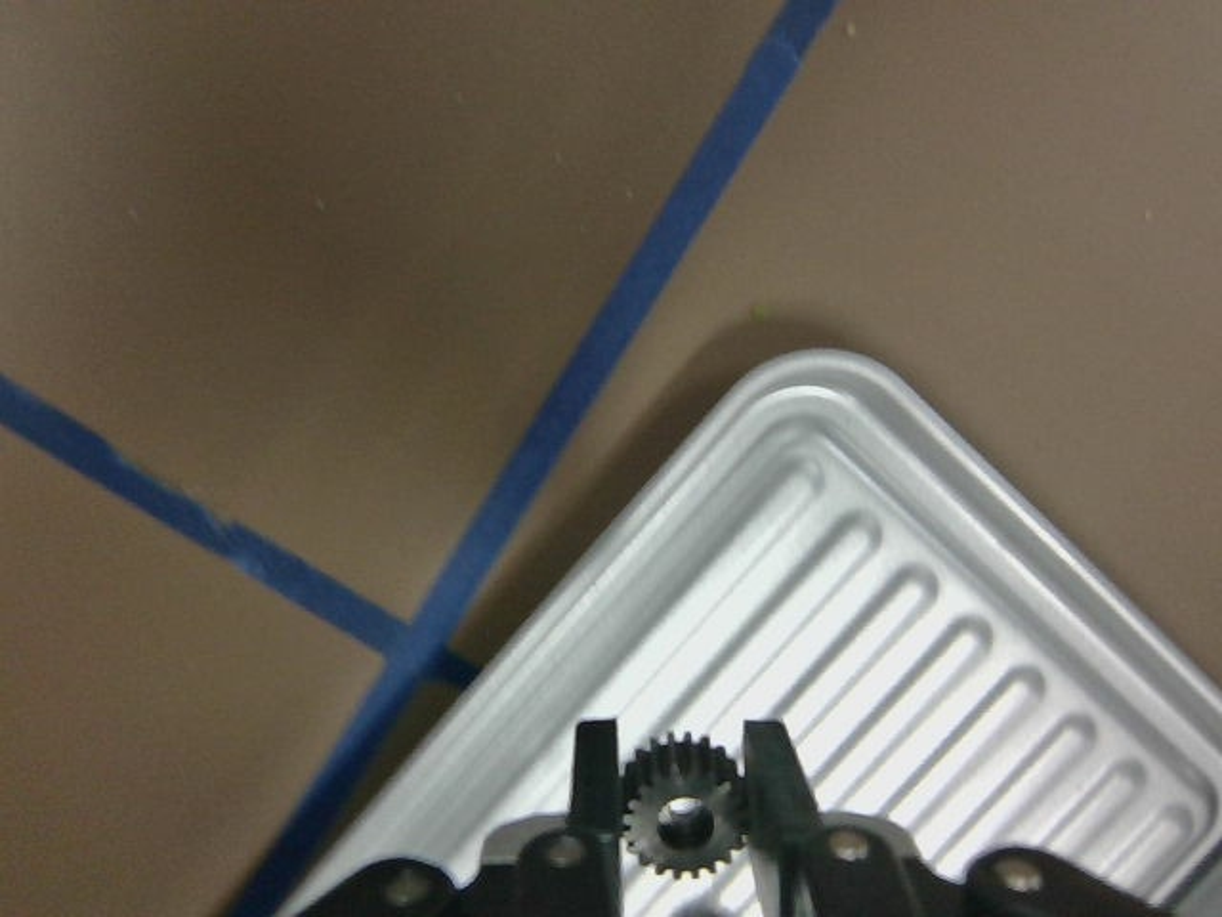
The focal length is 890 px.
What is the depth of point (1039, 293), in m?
0.213
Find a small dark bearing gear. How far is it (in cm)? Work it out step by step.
Pixel: (680, 784)
Edges: (684, 736), (684, 874)
Apparent size = 874 - 736 = 138 px
Physical size ≈ 2.1 cm
Depth = focal length * physical size / apparent size = 890 * 2.1 / 138 = 13.5 cm
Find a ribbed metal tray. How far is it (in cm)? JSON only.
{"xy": [829, 572], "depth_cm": 21.8}
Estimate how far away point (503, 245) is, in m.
0.202
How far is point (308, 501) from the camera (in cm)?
20.7
